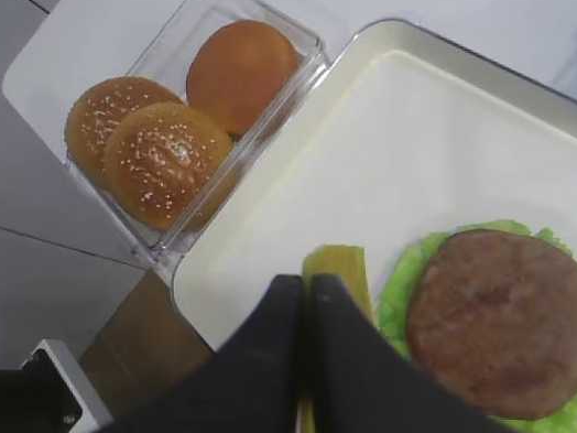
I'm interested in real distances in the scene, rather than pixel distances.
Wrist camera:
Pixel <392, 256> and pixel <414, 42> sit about 15.0 centimetres from each other.
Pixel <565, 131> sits 31.5 centimetres from the camera.
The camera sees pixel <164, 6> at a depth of 51.6 centimetres.
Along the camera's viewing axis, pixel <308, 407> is 11.5 centimetres out.
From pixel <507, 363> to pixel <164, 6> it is 43.5 centimetres.
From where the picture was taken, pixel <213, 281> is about 39.2 centimetres away.
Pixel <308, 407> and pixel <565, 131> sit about 27.2 centimetres from each other.
